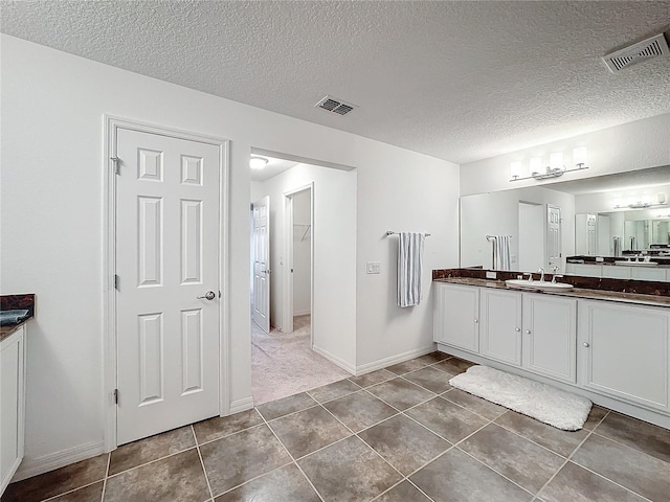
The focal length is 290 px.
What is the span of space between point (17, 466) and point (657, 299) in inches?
167

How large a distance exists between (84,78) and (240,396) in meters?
2.38

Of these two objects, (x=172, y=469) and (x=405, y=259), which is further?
(x=405, y=259)

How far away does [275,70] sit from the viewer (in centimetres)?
189

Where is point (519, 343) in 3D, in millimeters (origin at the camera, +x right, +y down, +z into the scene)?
(1800, 902, 2859)

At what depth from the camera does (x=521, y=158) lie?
329cm

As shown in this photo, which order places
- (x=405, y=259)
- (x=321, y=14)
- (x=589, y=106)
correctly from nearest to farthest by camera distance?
1. (x=321, y=14)
2. (x=589, y=106)
3. (x=405, y=259)

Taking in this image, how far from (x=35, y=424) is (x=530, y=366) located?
12.2 ft

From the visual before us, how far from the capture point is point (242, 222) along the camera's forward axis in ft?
7.60

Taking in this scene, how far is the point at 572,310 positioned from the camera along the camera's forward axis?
2521mm

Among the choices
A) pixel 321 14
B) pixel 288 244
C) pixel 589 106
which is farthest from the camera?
pixel 288 244

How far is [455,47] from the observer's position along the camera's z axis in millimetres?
1651

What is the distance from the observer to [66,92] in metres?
1.73

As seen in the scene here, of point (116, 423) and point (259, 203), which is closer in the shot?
point (116, 423)

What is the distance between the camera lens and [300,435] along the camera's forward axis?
201cm

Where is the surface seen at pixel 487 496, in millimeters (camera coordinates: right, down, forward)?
(792, 1277, 1527)

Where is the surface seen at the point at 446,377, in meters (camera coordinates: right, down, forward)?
(1.12, 1.26, 2.94)

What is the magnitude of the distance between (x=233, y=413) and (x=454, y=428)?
1.65 metres

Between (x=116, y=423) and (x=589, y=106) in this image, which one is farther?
(x=589, y=106)

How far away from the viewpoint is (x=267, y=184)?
498 cm

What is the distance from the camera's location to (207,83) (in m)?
2.04

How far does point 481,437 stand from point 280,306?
3.18 meters

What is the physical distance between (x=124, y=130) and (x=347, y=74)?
4.85 ft
